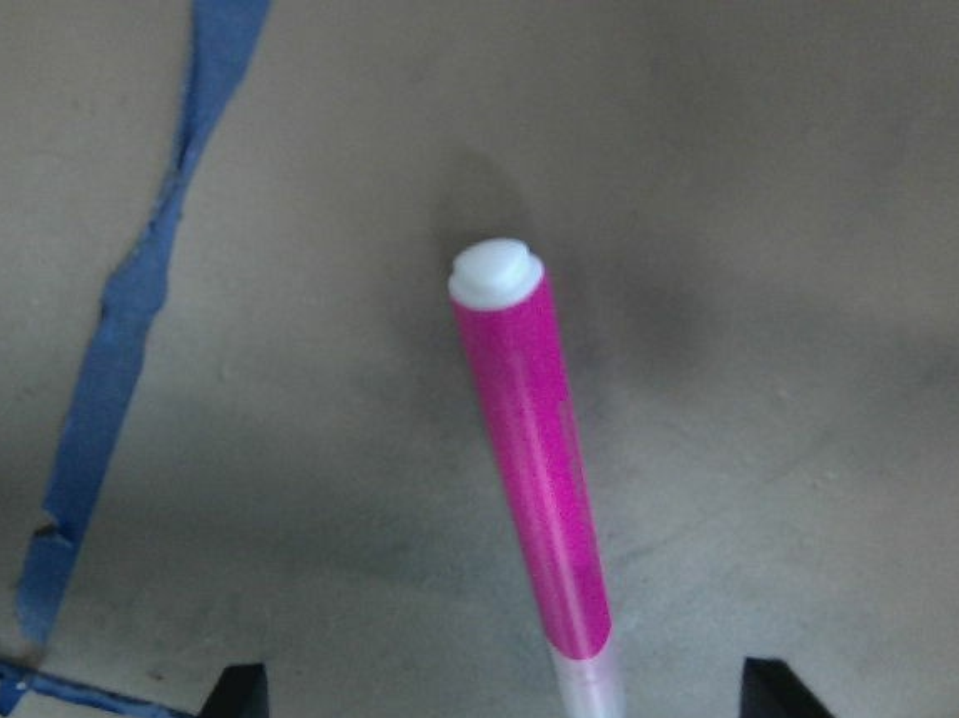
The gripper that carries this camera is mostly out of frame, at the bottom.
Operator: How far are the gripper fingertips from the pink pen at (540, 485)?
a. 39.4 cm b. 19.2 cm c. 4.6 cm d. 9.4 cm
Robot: c
